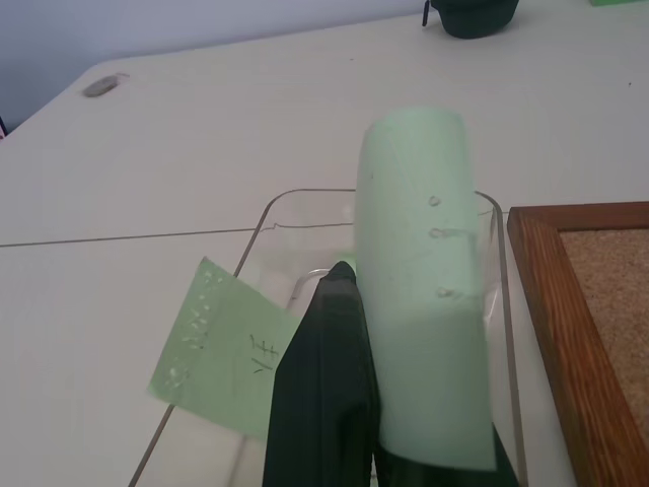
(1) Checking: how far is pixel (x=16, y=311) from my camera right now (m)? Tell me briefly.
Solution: From the lens, pixel (x=16, y=311) is about 0.236 m away.
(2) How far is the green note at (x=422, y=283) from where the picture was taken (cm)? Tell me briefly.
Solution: The green note at (x=422, y=283) lies at roughly 5.9 cm from the camera.
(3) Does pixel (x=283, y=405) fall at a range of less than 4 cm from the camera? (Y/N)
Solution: N.
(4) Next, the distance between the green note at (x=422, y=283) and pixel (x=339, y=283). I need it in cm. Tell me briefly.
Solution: As the crow flies, the green note at (x=422, y=283) to pixel (x=339, y=283) is 2.2 cm.
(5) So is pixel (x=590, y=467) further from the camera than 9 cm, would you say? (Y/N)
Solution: Y.
